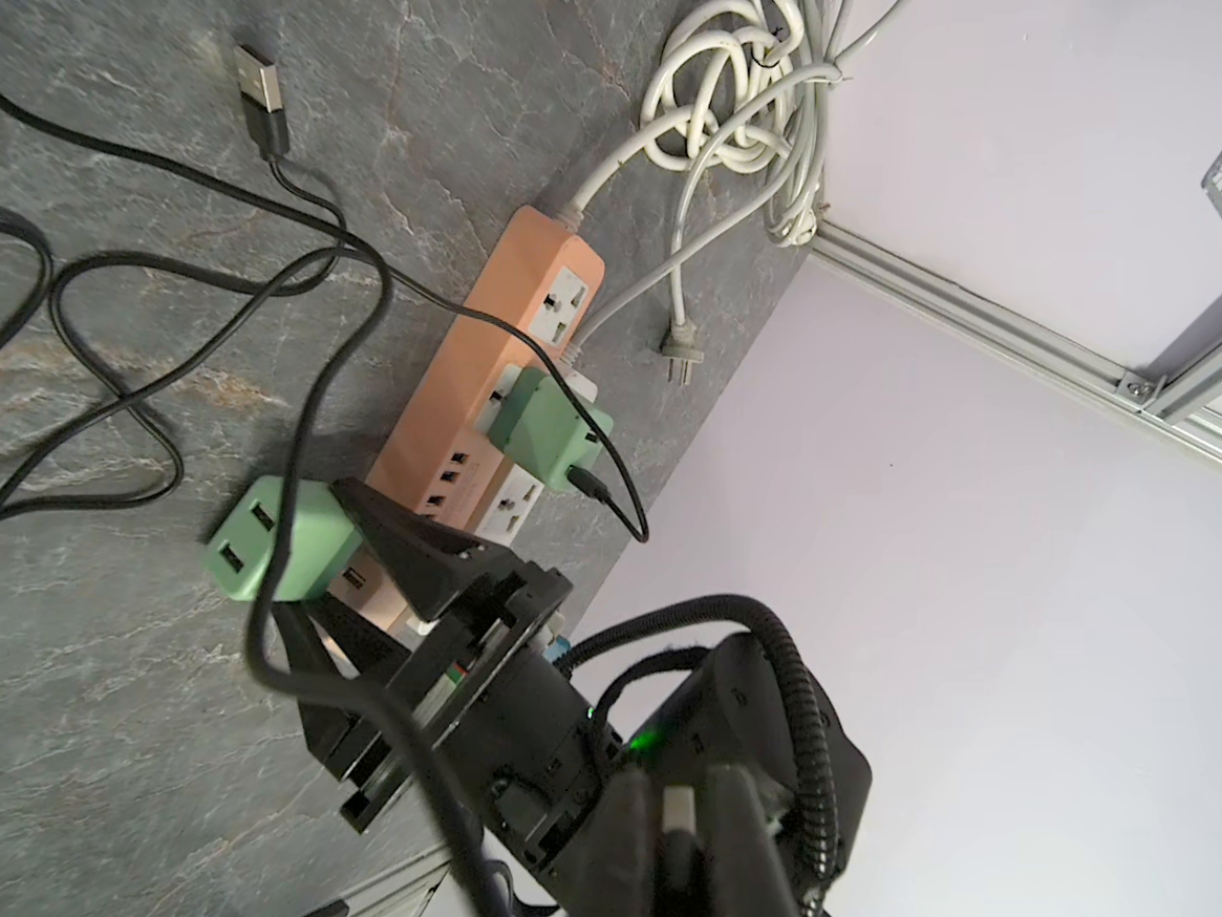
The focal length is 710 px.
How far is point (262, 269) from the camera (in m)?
0.24
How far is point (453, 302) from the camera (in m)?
0.32
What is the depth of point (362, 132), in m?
0.24
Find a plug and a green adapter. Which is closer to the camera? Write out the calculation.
Plug: at (260, 85), depth ≈ 19.3 cm
Green adapter: at (539, 430), depth ≈ 33.0 cm
Depths: 19.3 < 33.0
Closer: plug
